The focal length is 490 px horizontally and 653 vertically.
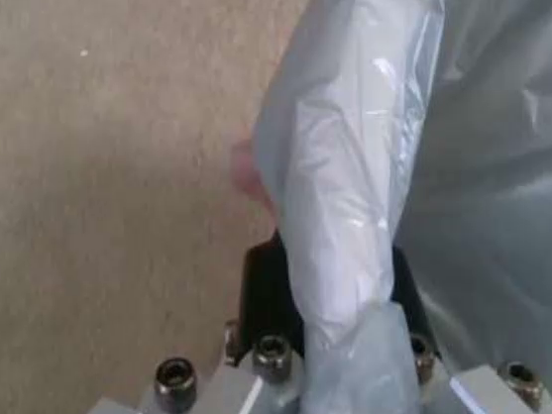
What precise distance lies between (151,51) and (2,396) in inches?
8.14

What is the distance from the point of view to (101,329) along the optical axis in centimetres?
31.1

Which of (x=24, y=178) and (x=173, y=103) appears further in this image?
(x=173, y=103)

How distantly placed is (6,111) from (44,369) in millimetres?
133

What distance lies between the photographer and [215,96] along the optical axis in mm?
383

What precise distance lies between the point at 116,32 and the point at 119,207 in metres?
0.105

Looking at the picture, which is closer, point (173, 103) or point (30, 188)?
point (30, 188)

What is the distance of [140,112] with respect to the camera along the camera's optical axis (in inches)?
14.04

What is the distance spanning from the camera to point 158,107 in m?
0.362

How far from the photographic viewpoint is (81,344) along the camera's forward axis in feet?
1.001

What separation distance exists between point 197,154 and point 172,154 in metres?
0.019

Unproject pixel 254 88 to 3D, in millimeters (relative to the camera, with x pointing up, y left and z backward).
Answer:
(72, 18, -397)

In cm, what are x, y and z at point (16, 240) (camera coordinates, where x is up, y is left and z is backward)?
(-1.6, 16.6, -30.7)

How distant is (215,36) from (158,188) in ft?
0.365

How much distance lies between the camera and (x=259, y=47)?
16.06 inches

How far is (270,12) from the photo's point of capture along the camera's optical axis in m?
0.420

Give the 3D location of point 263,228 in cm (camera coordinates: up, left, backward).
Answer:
(-1.2, 1.0, -37.4)

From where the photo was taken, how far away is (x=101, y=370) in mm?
305

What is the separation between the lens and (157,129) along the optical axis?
0.358 meters

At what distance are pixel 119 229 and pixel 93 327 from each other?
0.052m
